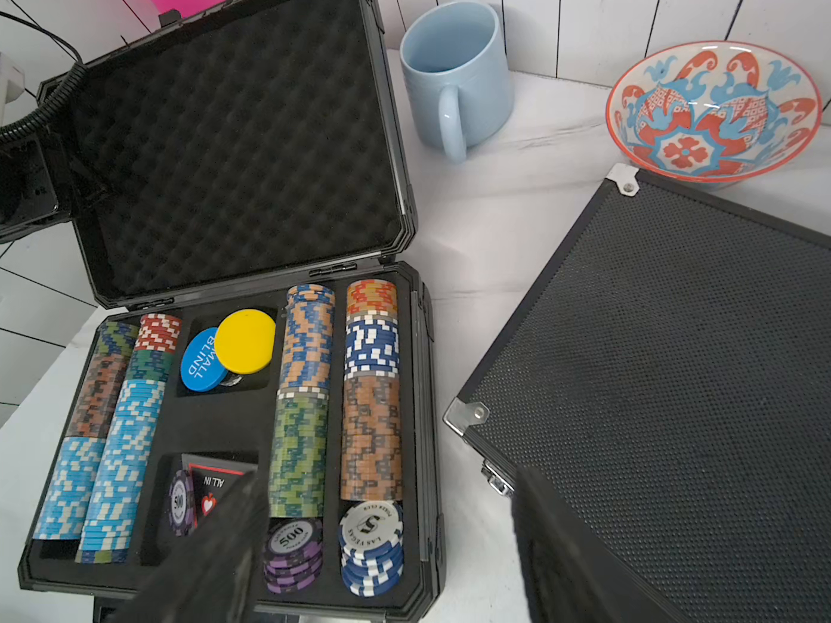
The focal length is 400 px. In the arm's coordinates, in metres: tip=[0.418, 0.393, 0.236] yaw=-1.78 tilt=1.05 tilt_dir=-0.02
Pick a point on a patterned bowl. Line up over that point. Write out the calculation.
Patterned bowl: at (714, 111)
Spot straight below the gripper: (491, 519)
Offset right in the image ≈ 0.209 m
Offset up in the image ≈ 0.257 m
Image right, in the arm's axes = (cos(yaw), sin(yaw)) = (cos(-1.78), sin(-1.78)) = (-0.208, -0.978)
Image up, in the arm's axes = (-sin(yaw), cos(yaw)) = (0.978, -0.208)
Move = offset right × image right + offset up × image up = 0.209 × (-0.208, -0.978) + 0.257 × (0.978, -0.208) = (0.208, -0.258) m
New position = tip + move = (0.418, 0.393) + (0.208, -0.258) = (0.626, 0.135) m
Length of the move = √(0.208² + (-0.258)²) = 0.331 m
Lined up before the move (within 0.02 m)? 0.331 ≥ 0.02, so no
